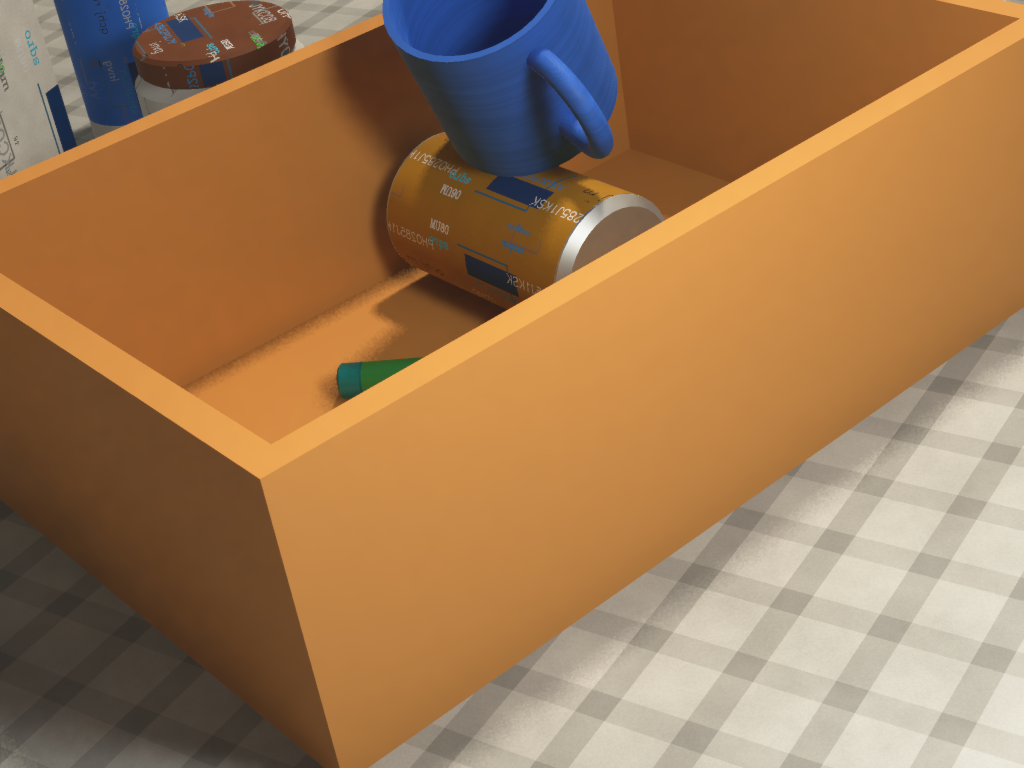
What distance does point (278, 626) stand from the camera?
1.760 feet

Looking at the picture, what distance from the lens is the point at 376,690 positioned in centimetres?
55.2

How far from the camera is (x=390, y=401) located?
0.517 meters

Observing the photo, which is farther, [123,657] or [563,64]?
[563,64]

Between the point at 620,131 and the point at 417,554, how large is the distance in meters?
0.407

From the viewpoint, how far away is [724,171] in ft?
2.816

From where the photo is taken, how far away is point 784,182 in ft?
1.974

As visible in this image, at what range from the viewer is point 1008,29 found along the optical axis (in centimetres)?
67.5

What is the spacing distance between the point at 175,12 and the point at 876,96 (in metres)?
0.596

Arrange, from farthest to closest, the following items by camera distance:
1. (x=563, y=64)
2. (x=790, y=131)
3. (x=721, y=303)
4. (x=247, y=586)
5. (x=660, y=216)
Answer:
(x=790, y=131) → (x=660, y=216) → (x=563, y=64) → (x=721, y=303) → (x=247, y=586)

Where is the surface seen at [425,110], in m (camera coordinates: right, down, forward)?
(-0.040, -0.126, 0.810)

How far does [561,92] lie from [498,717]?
0.806 feet

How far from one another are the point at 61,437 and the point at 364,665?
0.151m

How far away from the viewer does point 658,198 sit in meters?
0.855

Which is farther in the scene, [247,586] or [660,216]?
[660,216]

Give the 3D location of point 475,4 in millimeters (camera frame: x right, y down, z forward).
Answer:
(-16, -164, 760)

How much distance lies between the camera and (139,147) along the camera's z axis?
2.356 ft

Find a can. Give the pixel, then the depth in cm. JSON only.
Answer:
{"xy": [505, 223], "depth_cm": 73.5}
